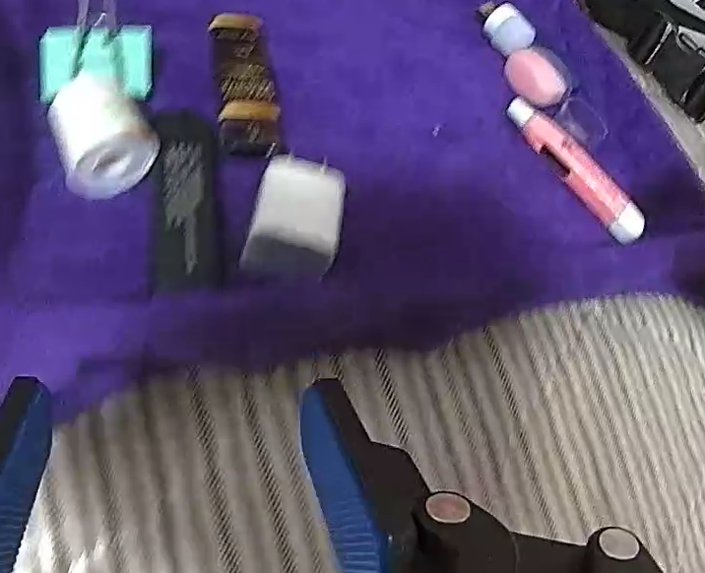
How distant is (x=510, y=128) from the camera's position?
0.285 meters

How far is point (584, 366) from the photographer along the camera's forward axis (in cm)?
23.6

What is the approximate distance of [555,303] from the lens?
234mm

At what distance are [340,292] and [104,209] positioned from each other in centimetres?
8.5

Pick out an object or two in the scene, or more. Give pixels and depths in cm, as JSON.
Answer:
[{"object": "white charger cube", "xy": [294, 219], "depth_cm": 18.2}, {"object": "teal binder clip", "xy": [98, 57], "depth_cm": 20.0}, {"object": "purple towel", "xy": [382, 243], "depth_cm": 22.1}, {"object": "brown-gold tube", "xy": [246, 82], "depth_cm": 22.6}, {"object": "black comb", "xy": [186, 205], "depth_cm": 18.6}, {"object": "pink tube", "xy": [576, 169], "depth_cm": 27.5}]

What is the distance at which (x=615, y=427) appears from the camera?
229 mm

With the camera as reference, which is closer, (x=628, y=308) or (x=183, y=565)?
(x=183, y=565)

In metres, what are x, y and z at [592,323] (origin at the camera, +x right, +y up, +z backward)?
(0.106, -0.017, -0.249)

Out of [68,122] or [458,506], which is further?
[68,122]

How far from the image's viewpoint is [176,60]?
232mm

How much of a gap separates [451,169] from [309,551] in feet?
0.533

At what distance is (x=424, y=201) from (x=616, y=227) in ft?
0.347

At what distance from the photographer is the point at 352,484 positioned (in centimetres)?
9.1

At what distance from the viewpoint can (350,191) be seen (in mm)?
228

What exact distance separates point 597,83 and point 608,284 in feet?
0.475

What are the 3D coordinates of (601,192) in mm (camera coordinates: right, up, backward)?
(122, 41, -273)

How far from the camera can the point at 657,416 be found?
0.788ft
